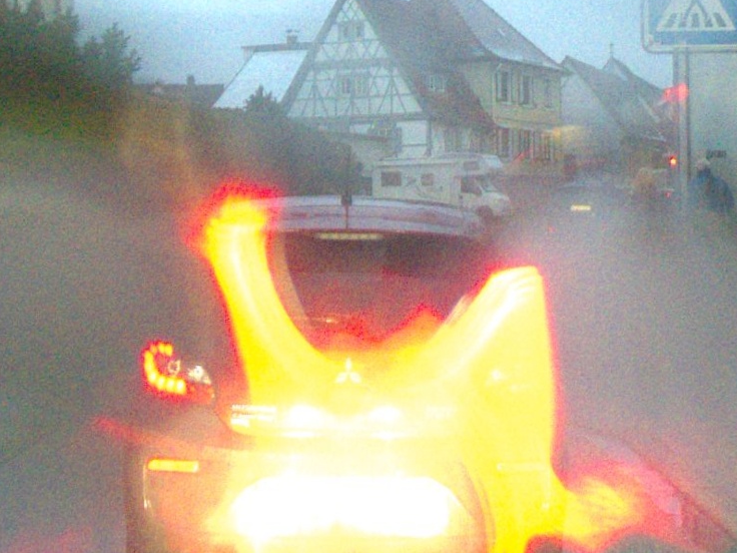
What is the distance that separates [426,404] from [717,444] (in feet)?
14.9

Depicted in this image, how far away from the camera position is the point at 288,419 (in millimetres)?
5511

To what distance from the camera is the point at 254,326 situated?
5570 mm

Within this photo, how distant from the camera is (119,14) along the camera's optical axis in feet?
101

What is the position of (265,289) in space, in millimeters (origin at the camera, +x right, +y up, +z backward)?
(-357, -41, -5648)

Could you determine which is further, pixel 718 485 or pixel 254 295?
pixel 718 485

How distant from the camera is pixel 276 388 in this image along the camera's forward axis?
18.2 ft

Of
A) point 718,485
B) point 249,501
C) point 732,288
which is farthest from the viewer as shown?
point 732,288

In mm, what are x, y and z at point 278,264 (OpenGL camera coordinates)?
(-314, 40, -5676)

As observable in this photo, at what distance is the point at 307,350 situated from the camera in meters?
5.53

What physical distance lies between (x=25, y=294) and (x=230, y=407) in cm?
1763

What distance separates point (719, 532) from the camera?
296 inches

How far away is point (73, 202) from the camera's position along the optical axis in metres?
29.0

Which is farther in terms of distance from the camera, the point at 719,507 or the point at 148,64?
the point at 148,64

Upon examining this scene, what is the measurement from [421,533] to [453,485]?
0.19 metres

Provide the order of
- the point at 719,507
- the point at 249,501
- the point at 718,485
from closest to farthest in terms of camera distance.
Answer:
the point at 249,501
the point at 719,507
the point at 718,485

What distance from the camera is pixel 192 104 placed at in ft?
114

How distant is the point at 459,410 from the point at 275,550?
30.1 inches

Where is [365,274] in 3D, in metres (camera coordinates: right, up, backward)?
(-0.01, 0.01, -5.62)

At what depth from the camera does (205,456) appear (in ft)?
18.0

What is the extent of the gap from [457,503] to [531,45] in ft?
24.2

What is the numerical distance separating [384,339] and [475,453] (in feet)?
1.58

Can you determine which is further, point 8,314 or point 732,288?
point 732,288
